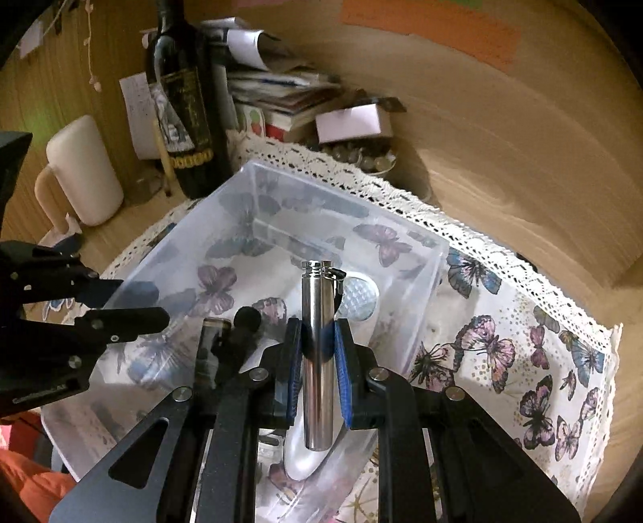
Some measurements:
I want to know how far the spot at pixel [141, 418] is from the camera. Measure in cm.
The camera is 12.9 cm from the spot at pixel [141, 418].
The spot at pixel [166, 171] vs the spot at pixel [310, 189]: is the first one nearer the camera?
no
Find the distance between the spot at pixel [168, 364] and the camera. Measure in cm.
That's 15.8 cm.
depth check: the spot at pixel [426, 291] beyond the spot at pixel [365, 214]?
no
